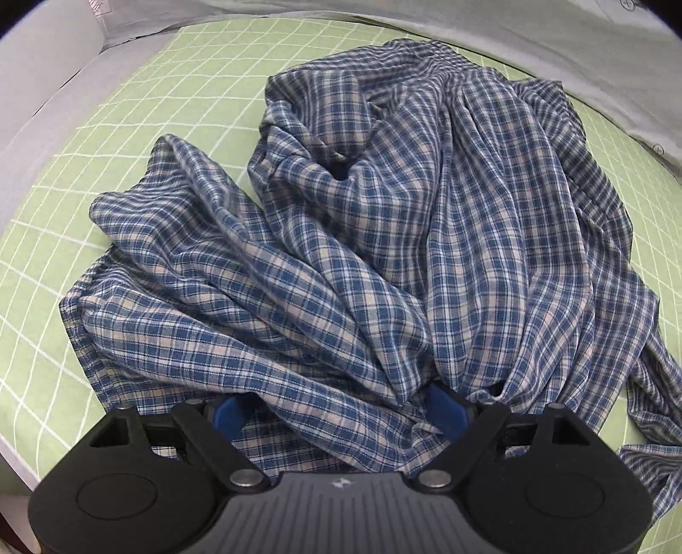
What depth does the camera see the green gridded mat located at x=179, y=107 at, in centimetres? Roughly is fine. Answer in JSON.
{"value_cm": 24}
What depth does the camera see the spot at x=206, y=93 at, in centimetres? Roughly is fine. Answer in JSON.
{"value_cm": 24}
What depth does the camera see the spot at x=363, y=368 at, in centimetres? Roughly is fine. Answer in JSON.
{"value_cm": 14}
